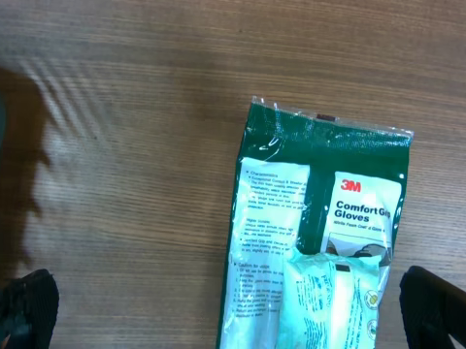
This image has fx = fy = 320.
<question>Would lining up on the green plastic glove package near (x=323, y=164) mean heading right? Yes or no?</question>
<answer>Yes.</answer>
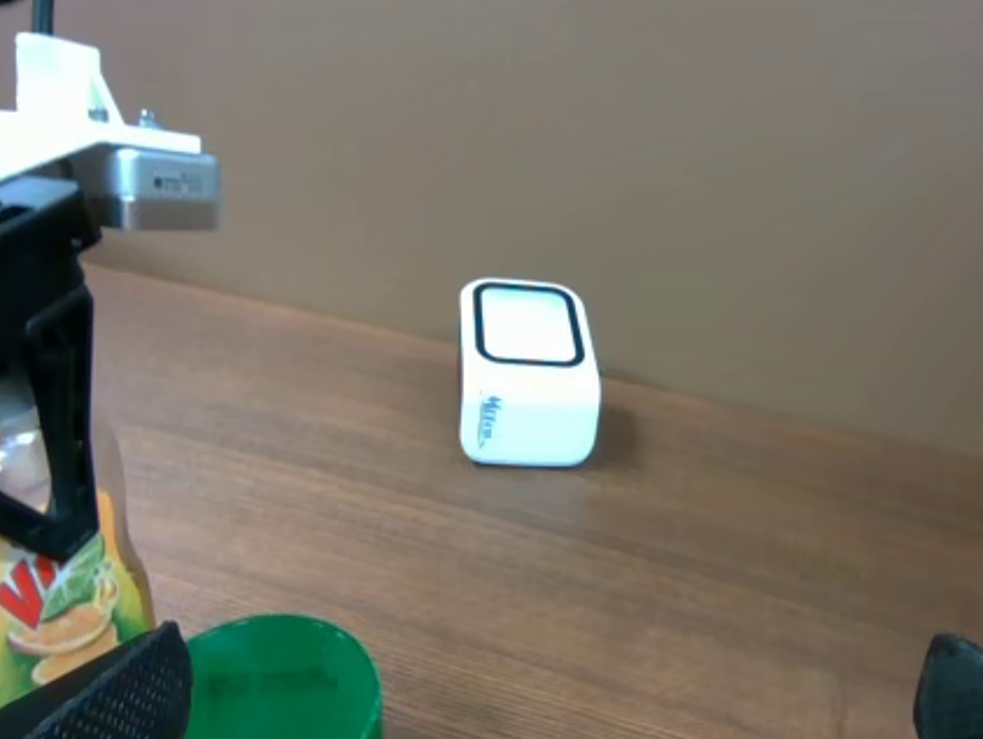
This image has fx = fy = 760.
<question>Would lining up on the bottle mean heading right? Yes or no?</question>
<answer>No.</answer>
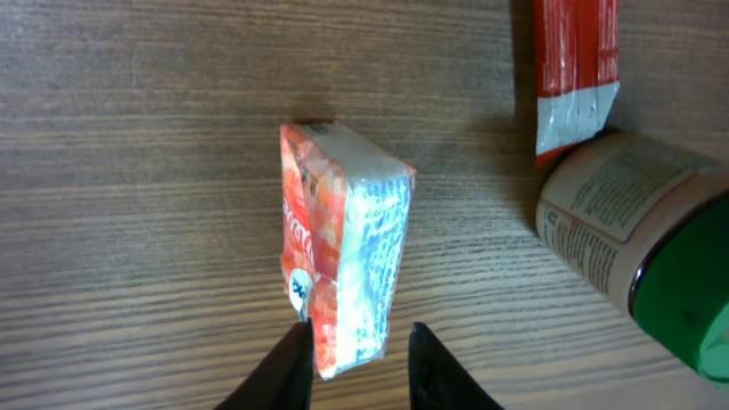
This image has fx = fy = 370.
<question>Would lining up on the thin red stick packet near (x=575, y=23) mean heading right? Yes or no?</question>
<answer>Yes.</answer>
